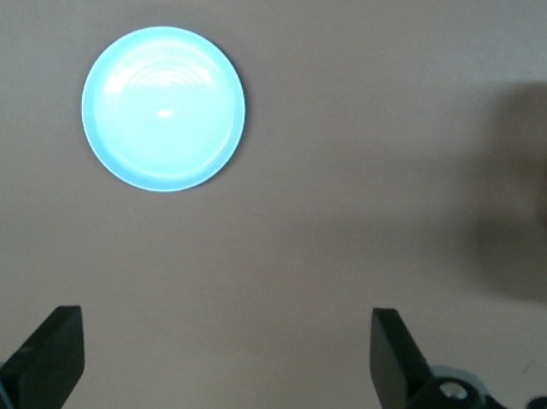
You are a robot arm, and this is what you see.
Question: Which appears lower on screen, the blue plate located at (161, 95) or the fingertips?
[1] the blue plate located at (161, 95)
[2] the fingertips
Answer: 2

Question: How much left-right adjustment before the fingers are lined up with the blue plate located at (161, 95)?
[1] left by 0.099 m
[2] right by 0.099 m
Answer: 1

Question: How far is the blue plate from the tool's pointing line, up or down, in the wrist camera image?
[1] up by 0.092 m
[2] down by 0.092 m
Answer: 1

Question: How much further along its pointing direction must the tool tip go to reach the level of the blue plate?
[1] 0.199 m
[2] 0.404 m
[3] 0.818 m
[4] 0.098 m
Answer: 2

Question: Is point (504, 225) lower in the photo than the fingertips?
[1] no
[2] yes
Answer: 1

